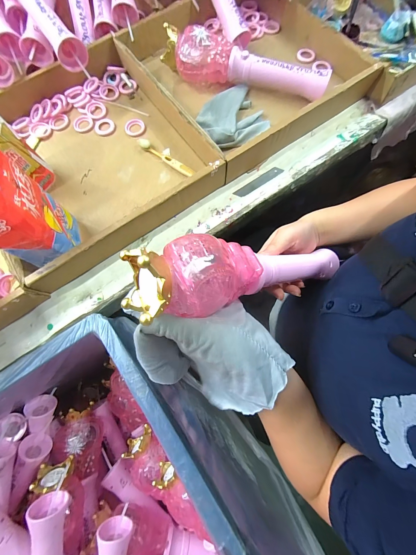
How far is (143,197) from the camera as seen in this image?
0.411 m

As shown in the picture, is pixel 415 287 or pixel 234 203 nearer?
pixel 415 287

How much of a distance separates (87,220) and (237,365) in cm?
35.2

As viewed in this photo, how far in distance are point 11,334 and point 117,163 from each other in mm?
337

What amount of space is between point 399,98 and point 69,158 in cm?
65.3

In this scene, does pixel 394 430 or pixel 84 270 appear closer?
pixel 394 430

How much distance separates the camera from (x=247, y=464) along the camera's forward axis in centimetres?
50.4

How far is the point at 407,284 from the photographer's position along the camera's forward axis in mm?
200

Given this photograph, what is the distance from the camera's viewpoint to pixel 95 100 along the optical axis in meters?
0.463

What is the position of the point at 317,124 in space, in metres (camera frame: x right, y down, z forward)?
(0.207, -0.290, 0.440)

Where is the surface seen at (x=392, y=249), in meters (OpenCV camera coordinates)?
(0.187, -0.028, 0.235)

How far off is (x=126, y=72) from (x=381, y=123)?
0.522 metres

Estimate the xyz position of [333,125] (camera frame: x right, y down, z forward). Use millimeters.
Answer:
(239, -291, 444)

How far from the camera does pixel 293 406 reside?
23.7cm

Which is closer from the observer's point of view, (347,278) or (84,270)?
(347,278)

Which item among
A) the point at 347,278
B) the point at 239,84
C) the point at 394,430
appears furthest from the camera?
the point at 239,84

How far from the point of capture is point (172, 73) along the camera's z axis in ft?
1.590

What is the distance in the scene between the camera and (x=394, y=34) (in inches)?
18.82

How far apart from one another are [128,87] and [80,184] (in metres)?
0.234

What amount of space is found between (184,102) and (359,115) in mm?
345

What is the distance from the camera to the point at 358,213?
351 millimetres

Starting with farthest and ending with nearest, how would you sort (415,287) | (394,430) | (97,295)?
(97,295)
(415,287)
(394,430)

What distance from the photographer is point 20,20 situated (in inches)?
16.98
